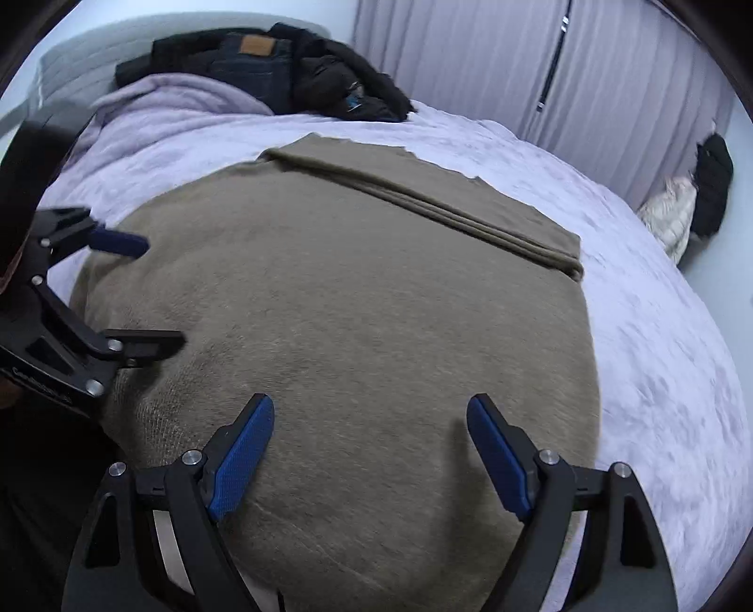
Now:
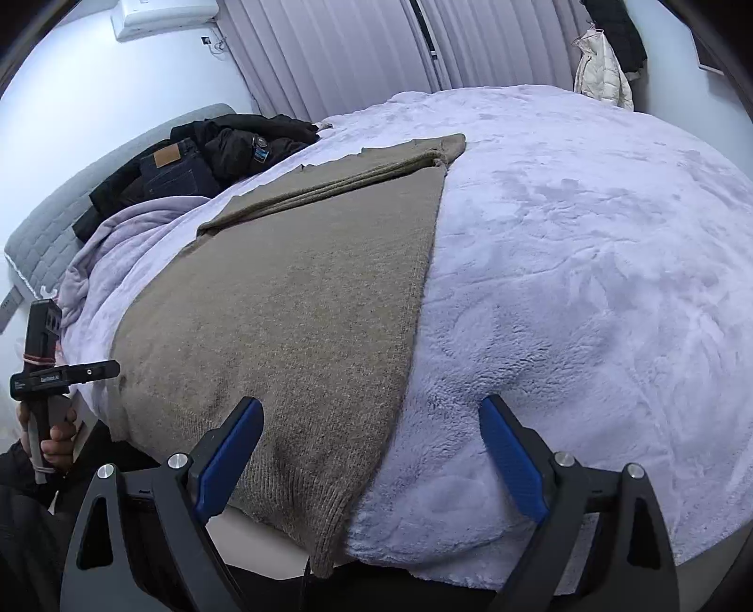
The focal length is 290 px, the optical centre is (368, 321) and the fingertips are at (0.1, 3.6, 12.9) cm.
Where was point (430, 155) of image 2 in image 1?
[572, 264]
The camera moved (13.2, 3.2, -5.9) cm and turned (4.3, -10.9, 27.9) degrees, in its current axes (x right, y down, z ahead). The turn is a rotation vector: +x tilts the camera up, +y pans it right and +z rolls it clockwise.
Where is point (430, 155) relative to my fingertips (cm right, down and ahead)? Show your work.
In image 1: (572, 264)
Lens distortion: too large to triangulate
Depth by eye ≈ 26.3 cm
Right of the camera ≈ 6.5 cm
Down from the camera ≈ -17.4 cm
Offset = (right, down, depth) − fingertips = (6.5, -17.4, 26.3) − (0.1, 3.6, 12.9) = (6.4, -21.0, 13.4) cm
Would the fingertips close on that exact spot? no
